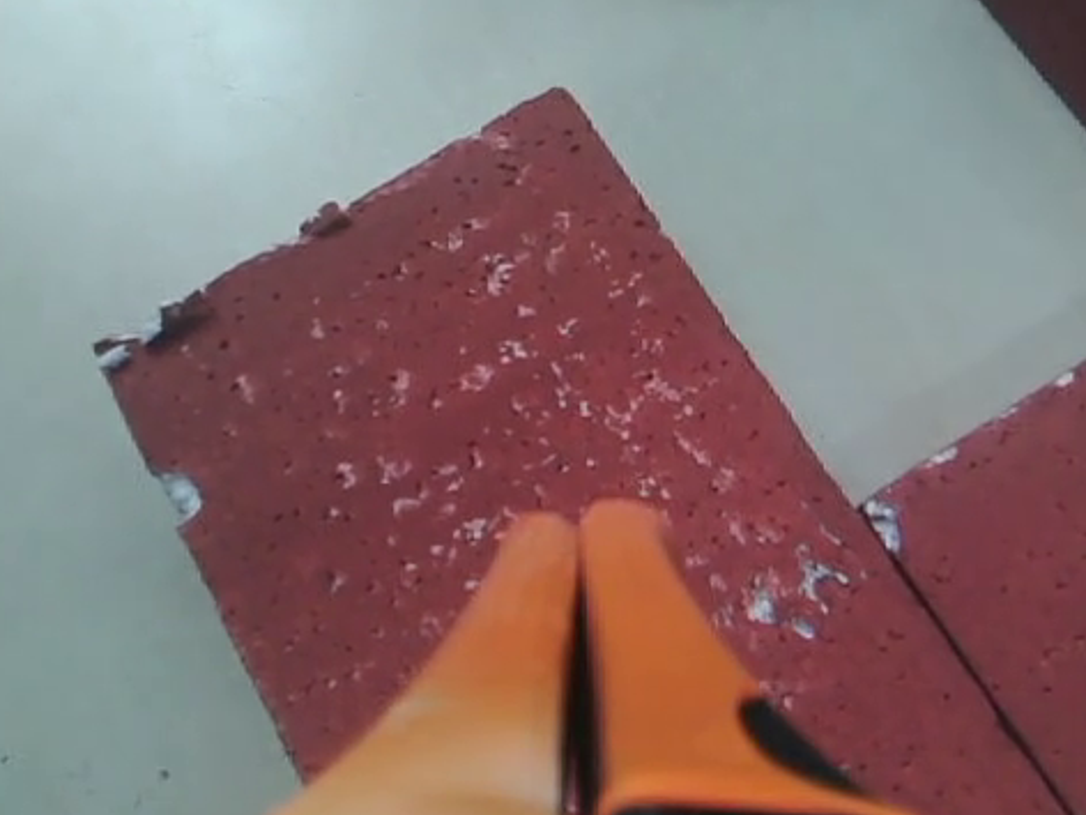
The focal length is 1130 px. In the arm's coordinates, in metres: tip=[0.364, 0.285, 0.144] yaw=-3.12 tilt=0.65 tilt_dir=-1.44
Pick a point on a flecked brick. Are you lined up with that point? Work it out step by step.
Flecked brick: pixel (477, 413)
Where the gripper would land, going straight down: (630, 617)
Gap right in the image ≈ -0.031 m
Gap up in the image ≈ 0.040 m
Image right, in the arm's axes = (cos(yaw), sin(yaw)) = (cos(-3.12), sin(-3.12)) = (-1.000, -0.022)
Image up, in the arm's axes = (-sin(yaw), cos(yaw)) = (0.022, -1.000)
Move = gap right × image right + gap up × image up = -0.031 × (-1.000, -0.022) + 0.040 × (0.022, -1.000) = (0.032, -0.039) m
Target = tip + move = (0.364, 0.285) + (0.032, -0.039) = (0.396, 0.246) m
Distance to move = √(0.032² + (-0.039)²) = 0.050 m
Lined up (within 0.02 m)? 0.050 ≥ 0.02, so no
